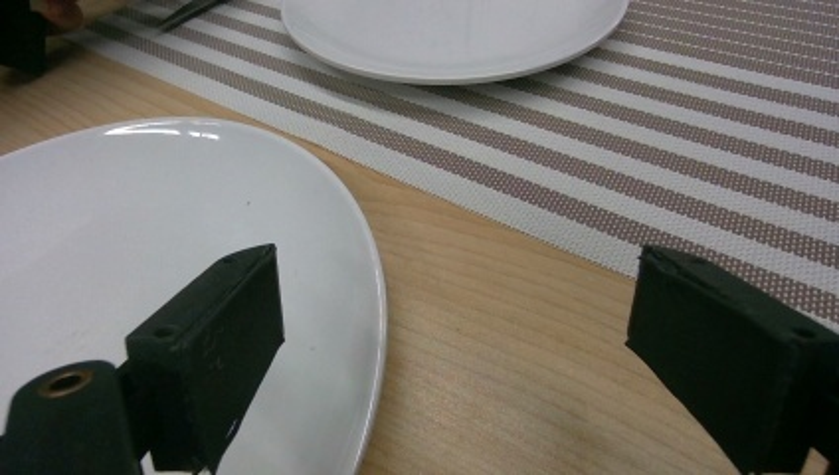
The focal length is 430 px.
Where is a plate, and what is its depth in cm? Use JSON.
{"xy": [430, 42], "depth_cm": 24.2}
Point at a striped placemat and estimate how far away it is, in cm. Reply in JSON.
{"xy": [661, 143], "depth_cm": 18.9}
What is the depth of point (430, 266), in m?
0.16
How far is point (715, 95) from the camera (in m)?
0.20
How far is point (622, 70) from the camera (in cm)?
22.2
